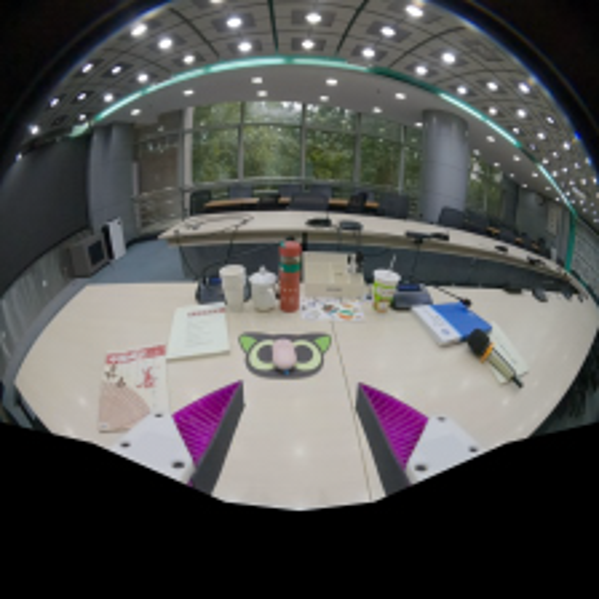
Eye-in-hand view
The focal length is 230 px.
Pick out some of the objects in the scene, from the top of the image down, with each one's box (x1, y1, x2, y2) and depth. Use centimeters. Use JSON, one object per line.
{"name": "red thermos bottle", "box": [278, 241, 302, 313], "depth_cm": 69.4}
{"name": "beige box", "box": [302, 251, 366, 300], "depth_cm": 86.8}
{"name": "white paper cup", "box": [219, 265, 246, 313], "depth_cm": 68.6}
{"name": "white teapot", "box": [249, 267, 275, 310], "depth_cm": 70.3}
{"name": "green and white cup", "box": [372, 270, 401, 313], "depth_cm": 70.2}
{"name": "sticker sheet", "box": [300, 297, 364, 321], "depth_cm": 78.1}
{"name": "white booklet", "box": [166, 302, 230, 358], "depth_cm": 64.4}
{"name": "blue book", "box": [412, 302, 492, 345], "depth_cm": 68.5}
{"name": "green cat-face mouse pad", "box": [238, 332, 332, 380], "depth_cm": 61.0}
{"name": "pink computer mouse", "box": [273, 340, 297, 374], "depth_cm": 54.6}
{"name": "red and beige booklet", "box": [99, 345, 168, 433], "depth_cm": 44.2}

